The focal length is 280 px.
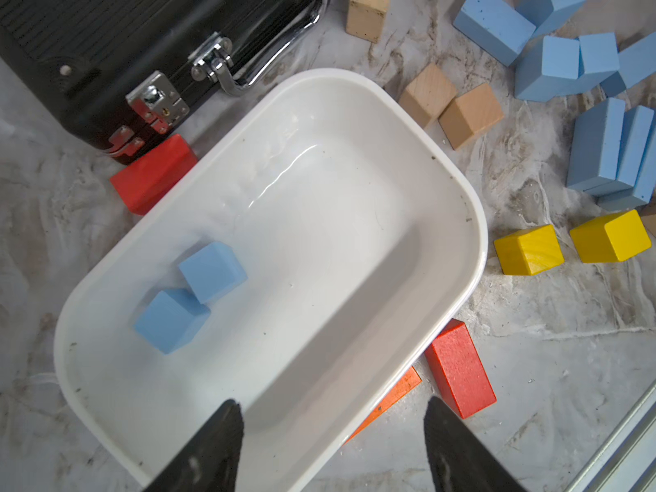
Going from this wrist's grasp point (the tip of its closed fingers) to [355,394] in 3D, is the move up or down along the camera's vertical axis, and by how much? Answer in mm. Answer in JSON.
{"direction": "down", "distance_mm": 37}

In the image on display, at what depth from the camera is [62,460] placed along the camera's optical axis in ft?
0.678

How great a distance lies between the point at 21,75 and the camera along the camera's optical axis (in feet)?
0.543

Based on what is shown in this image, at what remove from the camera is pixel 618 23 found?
10.06 inches

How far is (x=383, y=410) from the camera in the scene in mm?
204

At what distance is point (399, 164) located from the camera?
196mm

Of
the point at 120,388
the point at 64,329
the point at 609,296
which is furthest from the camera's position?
the point at 609,296

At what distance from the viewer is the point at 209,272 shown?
0.189 m

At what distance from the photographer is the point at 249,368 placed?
0.700 feet

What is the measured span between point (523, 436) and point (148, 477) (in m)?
0.273

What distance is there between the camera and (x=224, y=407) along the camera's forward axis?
0.088 m

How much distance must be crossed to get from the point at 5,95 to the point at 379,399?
0.348 m

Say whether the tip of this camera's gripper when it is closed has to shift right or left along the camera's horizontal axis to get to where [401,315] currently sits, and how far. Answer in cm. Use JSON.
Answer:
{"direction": "right", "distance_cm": 5.2}

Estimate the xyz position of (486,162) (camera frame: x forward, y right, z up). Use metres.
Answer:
(0.238, 0.138, 0.068)

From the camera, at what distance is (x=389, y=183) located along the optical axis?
0.221 m

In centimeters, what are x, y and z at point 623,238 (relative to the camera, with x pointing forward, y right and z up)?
(20.6, 22.7, 0.5)

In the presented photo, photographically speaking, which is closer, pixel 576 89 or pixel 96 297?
pixel 96 297

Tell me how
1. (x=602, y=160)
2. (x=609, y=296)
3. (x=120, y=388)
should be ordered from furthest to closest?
1. (x=609, y=296)
2. (x=602, y=160)
3. (x=120, y=388)

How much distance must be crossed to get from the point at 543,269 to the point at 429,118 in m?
0.136

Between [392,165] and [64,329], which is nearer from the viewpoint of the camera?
[64,329]

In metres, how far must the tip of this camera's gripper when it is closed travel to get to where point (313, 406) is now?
0.124

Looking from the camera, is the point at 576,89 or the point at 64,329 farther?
the point at 576,89

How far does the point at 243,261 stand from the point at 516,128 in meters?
0.258

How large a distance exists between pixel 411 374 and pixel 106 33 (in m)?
0.287

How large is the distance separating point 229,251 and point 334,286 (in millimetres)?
83

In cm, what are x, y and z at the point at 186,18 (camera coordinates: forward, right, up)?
(17.1, -8.5, 12.8)

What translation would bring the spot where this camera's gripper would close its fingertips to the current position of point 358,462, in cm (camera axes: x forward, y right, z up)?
(12.1, 2.2, -10.9)
